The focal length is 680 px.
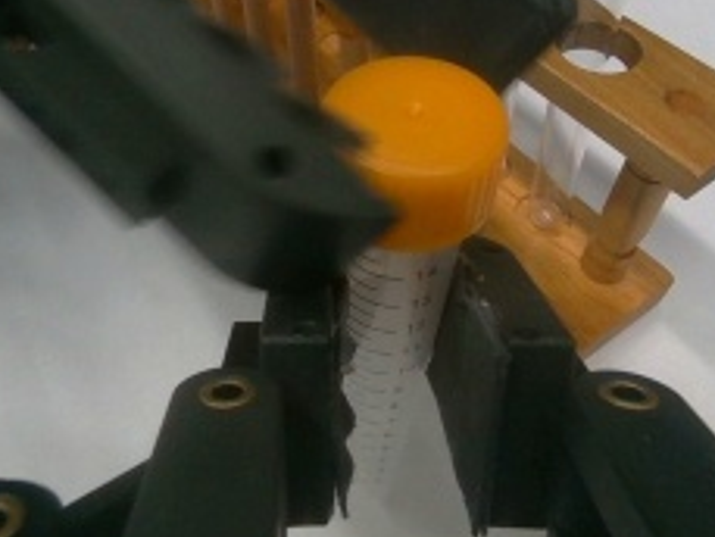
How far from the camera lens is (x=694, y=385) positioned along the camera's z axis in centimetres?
22.3

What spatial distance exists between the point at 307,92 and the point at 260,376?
19.9 cm

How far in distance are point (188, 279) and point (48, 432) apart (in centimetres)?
6.9

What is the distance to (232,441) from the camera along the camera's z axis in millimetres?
63

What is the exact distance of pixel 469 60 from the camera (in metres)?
0.088

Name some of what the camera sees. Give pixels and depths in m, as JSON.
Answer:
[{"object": "wooden rack", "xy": [672, 113], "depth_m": 0.170}, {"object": "orange cap", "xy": [426, 145], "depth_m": 0.060}]

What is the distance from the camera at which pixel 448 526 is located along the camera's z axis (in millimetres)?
196

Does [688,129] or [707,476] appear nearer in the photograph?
[707,476]

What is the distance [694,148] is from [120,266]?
18.8 cm

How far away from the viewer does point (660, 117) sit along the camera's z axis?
17.0cm

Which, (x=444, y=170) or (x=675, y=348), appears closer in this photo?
(x=444, y=170)

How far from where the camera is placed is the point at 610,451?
0.207 ft

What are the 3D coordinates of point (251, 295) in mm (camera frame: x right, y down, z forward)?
(-38, 9, 238)

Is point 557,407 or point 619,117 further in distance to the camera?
point 619,117

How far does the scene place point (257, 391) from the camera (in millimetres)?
71

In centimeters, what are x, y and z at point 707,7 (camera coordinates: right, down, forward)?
(17.3, -12.9, 34.1)

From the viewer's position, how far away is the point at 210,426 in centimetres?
6.5
